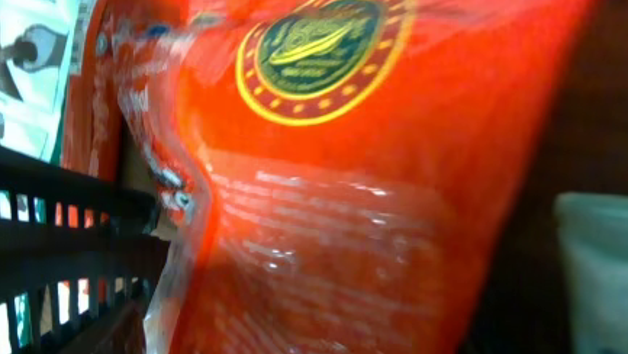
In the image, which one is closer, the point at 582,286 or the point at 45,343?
the point at 582,286

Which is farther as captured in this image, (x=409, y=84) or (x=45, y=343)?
(x=45, y=343)

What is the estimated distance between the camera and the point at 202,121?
9.8cm

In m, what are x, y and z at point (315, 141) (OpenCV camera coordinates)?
(0.000, -0.007, 0.087)

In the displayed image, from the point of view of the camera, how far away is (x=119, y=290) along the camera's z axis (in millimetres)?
123

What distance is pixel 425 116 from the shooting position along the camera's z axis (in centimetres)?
8.2

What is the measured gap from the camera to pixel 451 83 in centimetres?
8.1

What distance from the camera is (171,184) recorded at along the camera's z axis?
105 mm

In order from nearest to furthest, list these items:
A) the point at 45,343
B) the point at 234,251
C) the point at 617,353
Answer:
the point at 617,353, the point at 234,251, the point at 45,343

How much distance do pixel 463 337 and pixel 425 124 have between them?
0.115 ft

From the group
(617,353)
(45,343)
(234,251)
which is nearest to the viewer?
(617,353)

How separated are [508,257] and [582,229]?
19mm

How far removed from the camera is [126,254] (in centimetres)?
11.7

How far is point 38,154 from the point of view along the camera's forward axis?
196 mm

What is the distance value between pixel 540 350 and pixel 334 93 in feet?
0.199

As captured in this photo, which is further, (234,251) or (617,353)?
(234,251)

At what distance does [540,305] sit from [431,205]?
0.100ft

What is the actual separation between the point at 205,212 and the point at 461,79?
5.6 cm

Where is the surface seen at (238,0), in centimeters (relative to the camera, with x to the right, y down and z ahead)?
(-1.7, -3.9, 10.1)

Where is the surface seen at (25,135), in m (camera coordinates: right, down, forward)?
(-0.128, -0.018, 0.197)

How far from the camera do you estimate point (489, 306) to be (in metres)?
0.096

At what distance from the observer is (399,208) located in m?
0.082

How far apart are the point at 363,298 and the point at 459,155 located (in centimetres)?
2.9
